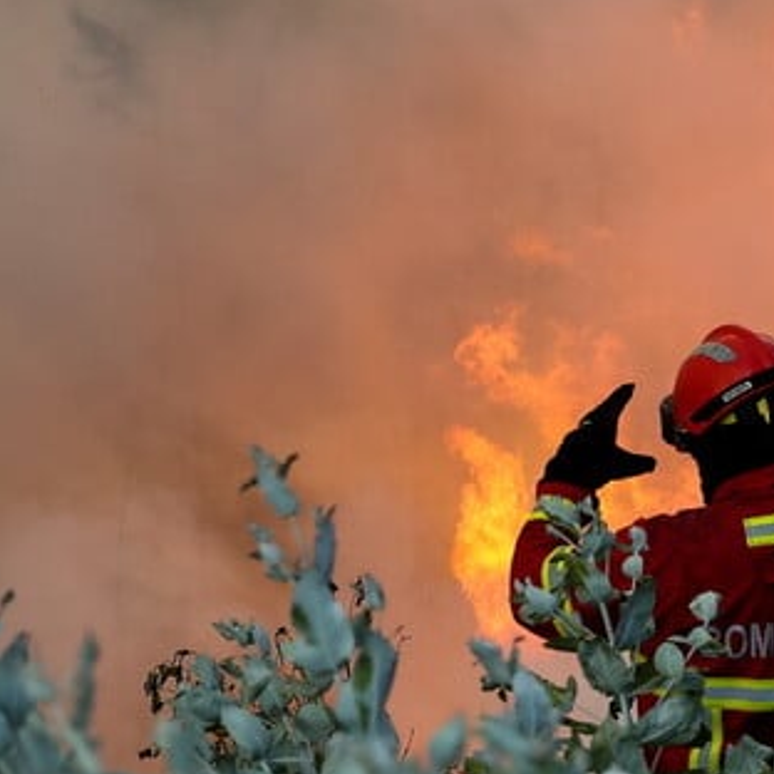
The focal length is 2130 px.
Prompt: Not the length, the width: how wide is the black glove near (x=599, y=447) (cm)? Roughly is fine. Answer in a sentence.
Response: The black glove near (x=599, y=447) is roughly 13 cm across.

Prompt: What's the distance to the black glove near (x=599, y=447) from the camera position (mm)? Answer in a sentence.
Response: The black glove near (x=599, y=447) lies at roughly 3765 mm from the camera.

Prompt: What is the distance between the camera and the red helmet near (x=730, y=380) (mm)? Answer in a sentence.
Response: The distance between the lens and the red helmet near (x=730, y=380) is 3752 mm.

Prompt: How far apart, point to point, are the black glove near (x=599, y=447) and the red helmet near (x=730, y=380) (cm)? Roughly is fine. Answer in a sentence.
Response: The red helmet near (x=730, y=380) lies at a distance from the black glove near (x=599, y=447) of about 26 cm.

